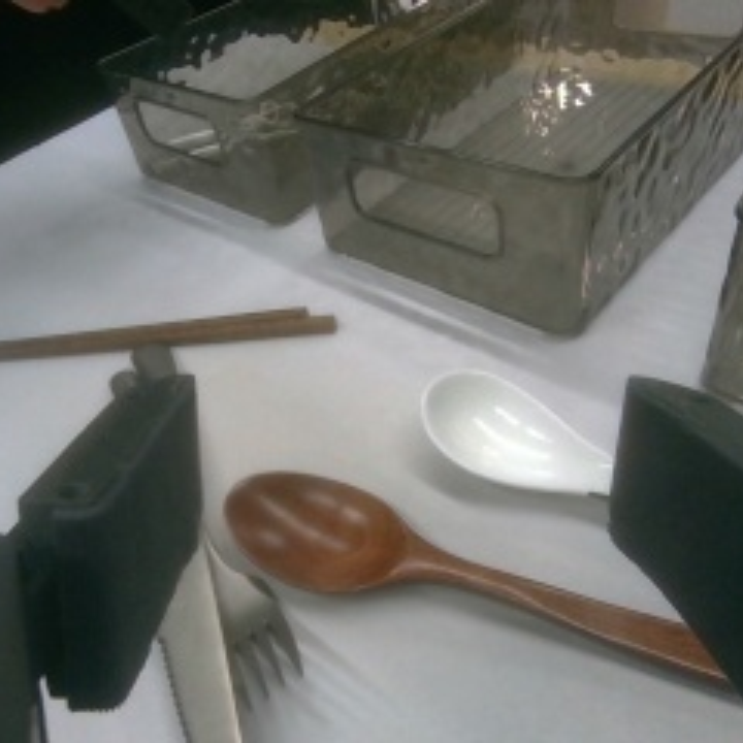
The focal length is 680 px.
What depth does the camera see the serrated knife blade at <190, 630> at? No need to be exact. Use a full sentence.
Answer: The range from the camera to the serrated knife blade at <190, 630> is 0.20m.
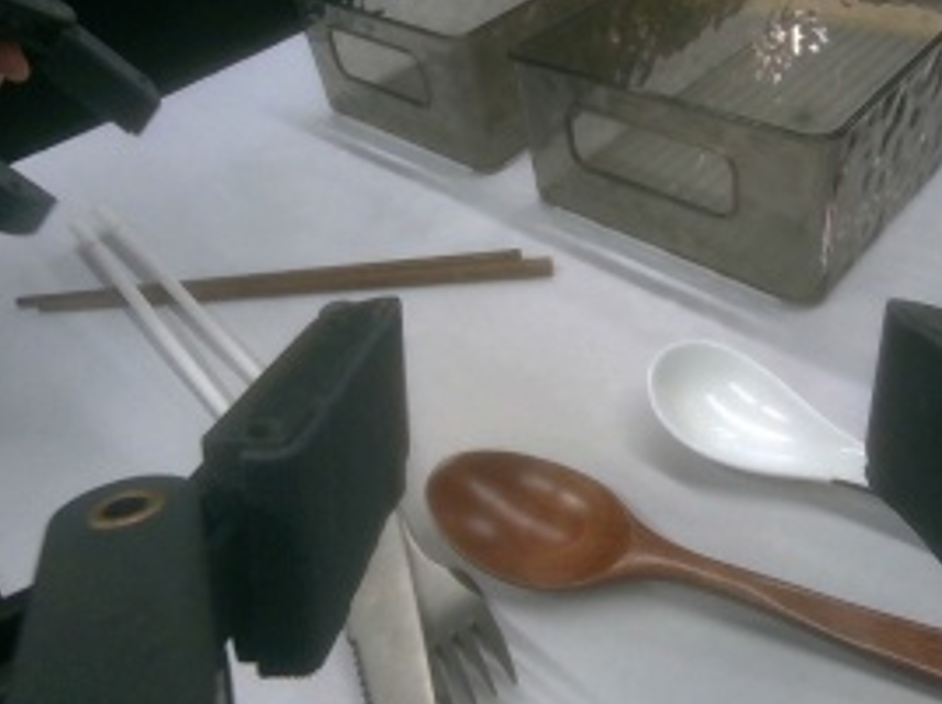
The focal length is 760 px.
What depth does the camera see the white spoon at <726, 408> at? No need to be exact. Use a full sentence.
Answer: The range from the camera to the white spoon at <726, 408> is 0.25m.
